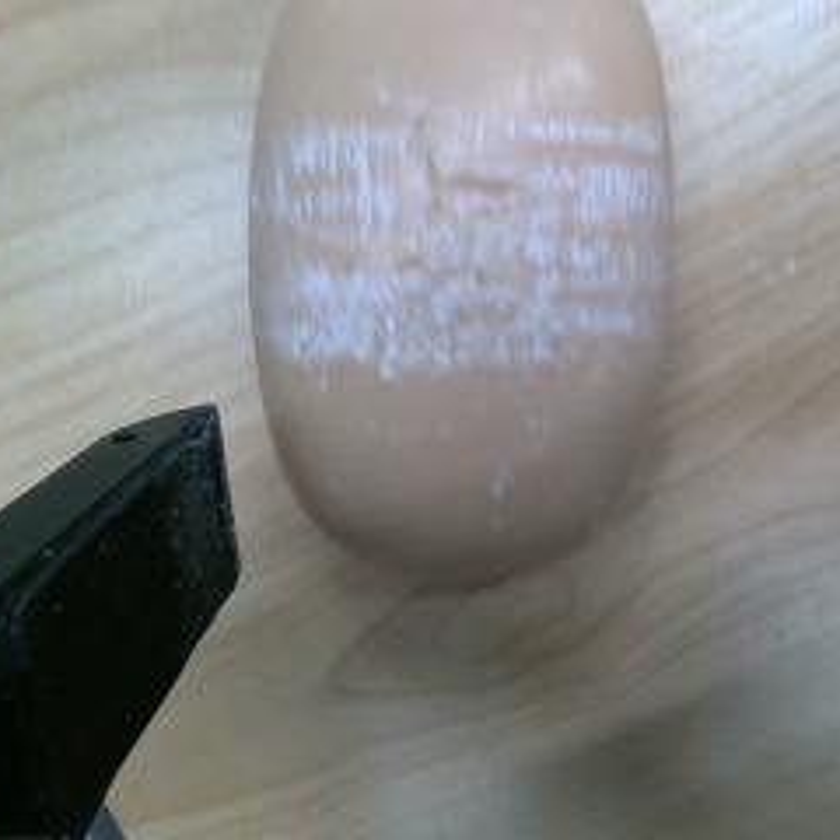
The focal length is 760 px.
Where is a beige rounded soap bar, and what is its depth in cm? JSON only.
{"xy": [463, 169], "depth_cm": 9.2}
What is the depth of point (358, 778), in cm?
13.4
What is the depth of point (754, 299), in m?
0.12
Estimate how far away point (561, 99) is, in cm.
9.3
